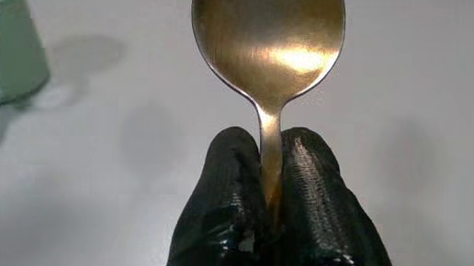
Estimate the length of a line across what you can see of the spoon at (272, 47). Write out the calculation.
True size ≈ 4.4 cm
Endpoints: (215, 73), (345, 14)
Apparent size = √((345 - 215)² + (73 - 14)²) = 143 px
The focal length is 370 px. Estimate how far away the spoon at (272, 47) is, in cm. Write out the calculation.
Distance from the camera = focal length × true size / apparent size = 370 × 4.4 / 143 = 11.4 cm
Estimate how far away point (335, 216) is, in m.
0.064
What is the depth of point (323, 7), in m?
0.115
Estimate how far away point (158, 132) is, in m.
0.270
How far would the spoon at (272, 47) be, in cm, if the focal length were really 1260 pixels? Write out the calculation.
Distance from the camera = focal length × true size / apparent size = 1260 × 4.4 / 143 = 38.8 cm
